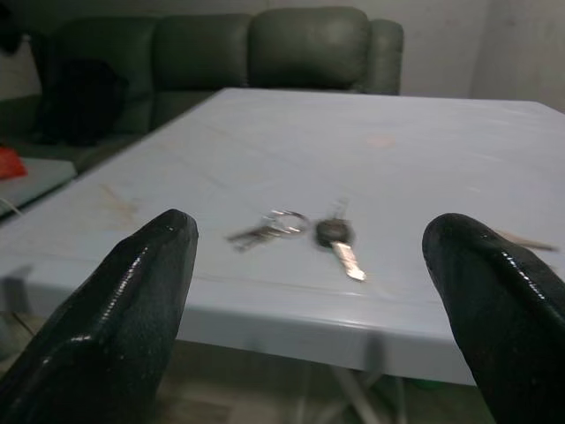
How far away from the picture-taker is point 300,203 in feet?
1.184

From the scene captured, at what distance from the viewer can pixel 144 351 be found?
0.222ft

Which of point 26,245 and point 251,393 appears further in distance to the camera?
point 251,393

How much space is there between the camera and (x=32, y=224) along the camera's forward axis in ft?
1.080

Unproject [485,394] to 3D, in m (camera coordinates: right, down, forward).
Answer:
(0.042, 0.039, 0.075)

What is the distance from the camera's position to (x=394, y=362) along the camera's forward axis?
0.226 metres

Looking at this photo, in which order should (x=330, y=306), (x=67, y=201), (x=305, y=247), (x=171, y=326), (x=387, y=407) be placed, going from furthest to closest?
1. (x=387, y=407)
2. (x=67, y=201)
3. (x=305, y=247)
4. (x=330, y=306)
5. (x=171, y=326)

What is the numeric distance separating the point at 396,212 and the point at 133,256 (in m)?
0.306

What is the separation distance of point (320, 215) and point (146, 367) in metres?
0.277

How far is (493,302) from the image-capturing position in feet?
0.233

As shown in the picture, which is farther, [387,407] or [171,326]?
[387,407]

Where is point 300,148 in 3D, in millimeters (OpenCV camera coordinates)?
(27, -85, 515)

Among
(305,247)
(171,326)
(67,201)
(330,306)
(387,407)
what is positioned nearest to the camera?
(171,326)

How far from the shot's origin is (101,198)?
1.231ft

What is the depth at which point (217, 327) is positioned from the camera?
0.247 metres

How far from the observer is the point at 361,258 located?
0.280 m

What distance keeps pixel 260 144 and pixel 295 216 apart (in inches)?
9.06

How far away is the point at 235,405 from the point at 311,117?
2.265 ft

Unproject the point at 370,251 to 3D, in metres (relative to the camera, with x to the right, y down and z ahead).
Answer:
(0.071, 0.034, 0.288)

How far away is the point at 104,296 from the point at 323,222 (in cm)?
26.0

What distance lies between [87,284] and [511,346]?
0.256 feet

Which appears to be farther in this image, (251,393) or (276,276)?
(251,393)

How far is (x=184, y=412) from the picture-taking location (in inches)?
33.13
